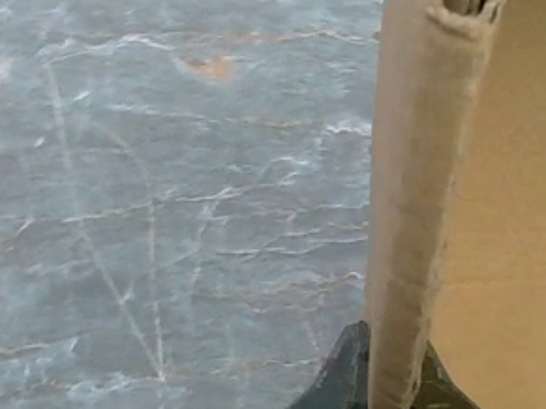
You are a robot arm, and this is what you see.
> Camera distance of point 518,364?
~17.9 centimeters
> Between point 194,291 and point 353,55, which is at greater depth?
point 353,55
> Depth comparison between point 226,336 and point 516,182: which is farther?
point 226,336
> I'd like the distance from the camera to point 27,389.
~22.2 centimeters
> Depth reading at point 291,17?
~30.3 centimeters
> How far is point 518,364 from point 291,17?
~17.8 centimeters
